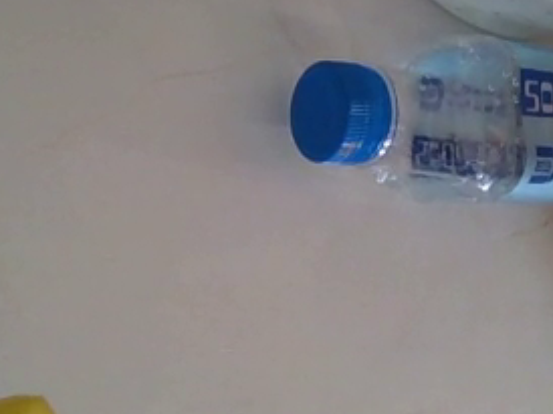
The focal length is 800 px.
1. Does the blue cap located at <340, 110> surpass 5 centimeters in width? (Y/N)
N
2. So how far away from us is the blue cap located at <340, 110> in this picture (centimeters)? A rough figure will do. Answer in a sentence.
From the lens, the blue cap located at <340, 110> is about 23 centimeters away.
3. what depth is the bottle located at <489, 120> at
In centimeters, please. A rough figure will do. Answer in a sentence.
The bottle located at <489, 120> lies at roughly 26 centimeters from the camera.
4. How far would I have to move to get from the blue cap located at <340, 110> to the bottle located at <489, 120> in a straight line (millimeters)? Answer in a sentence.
A string stretched from the blue cap located at <340, 110> to the bottle located at <489, 120> would measure 53 millimeters.
